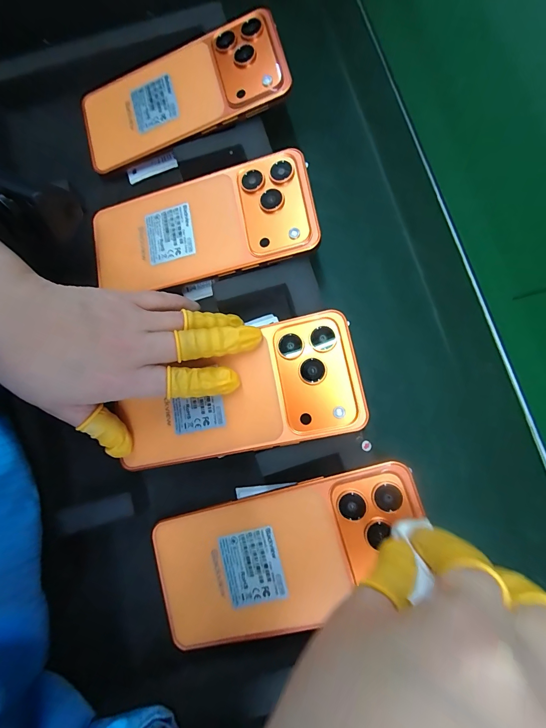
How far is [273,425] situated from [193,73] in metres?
0.281

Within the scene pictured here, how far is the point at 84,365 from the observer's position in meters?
0.176

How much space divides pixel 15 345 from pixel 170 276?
104mm

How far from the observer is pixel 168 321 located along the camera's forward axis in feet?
0.663

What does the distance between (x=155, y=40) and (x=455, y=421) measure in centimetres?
37.0

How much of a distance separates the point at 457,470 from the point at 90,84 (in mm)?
409

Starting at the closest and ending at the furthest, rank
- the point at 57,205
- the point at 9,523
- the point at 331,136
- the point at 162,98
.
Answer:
the point at 9,523 < the point at 57,205 < the point at 162,98 < the point at 331,136

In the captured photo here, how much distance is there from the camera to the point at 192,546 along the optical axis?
207 millimetres

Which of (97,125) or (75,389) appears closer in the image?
(75,389)

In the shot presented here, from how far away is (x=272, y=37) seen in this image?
9.44 inches

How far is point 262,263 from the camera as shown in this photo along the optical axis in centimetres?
22.4

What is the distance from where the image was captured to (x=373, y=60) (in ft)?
0.947

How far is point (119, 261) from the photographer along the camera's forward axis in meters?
0.241

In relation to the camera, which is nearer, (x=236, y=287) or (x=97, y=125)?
(x=236, y=287)

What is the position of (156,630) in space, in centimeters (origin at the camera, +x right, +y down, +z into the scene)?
(-7.4, 16.8, 20.9)

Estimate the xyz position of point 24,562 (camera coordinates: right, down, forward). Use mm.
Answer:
(-124, 99, 165)

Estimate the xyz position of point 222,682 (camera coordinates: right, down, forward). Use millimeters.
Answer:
(-30, 188, 196)

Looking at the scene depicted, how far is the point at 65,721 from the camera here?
0.162 meters

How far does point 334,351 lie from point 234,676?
0.202 m

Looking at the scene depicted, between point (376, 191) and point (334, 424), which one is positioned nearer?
point (334, 424)

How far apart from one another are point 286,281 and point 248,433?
0.340 feet

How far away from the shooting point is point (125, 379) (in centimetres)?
18.3

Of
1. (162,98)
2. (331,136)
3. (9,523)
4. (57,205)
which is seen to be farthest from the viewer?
(331,136)
